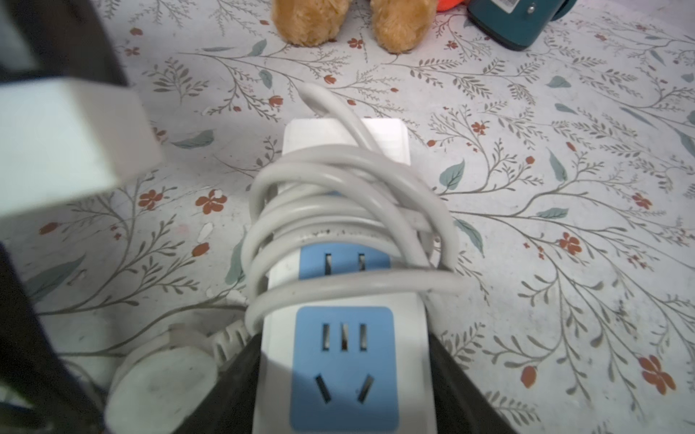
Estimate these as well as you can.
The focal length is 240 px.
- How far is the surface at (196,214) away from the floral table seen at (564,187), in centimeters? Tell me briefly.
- My estimate is 27.6 centimetres.
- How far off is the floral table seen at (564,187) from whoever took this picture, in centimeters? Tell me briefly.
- Maybe 19.7 centimetres.
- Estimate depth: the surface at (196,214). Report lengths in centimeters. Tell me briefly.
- Its depth is about 15.1 centimetres.
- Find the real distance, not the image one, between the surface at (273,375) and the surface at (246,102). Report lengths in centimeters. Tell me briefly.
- 18.8 centimetres
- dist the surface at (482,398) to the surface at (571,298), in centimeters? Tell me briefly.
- About 13.9 centimetres, straight-line.
